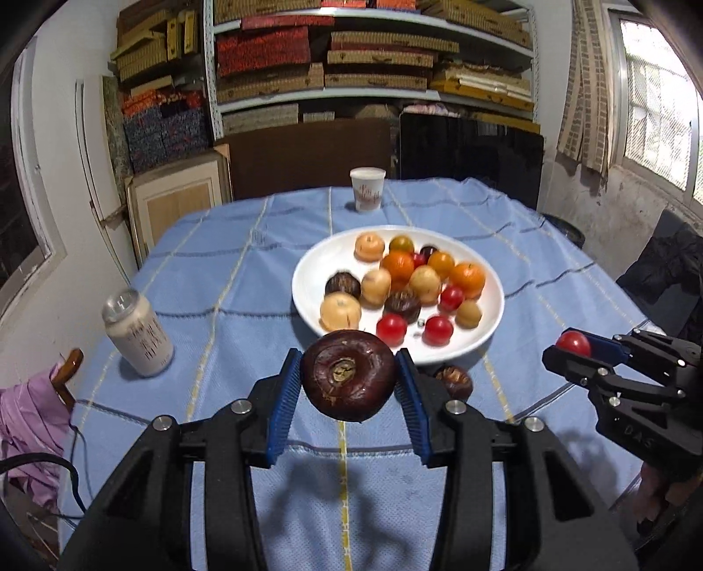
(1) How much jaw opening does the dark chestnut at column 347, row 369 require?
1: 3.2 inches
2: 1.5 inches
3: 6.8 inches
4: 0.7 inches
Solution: 2
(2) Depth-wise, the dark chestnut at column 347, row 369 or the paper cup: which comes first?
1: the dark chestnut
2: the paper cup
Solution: 1
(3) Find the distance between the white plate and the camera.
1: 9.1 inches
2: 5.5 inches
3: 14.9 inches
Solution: 3
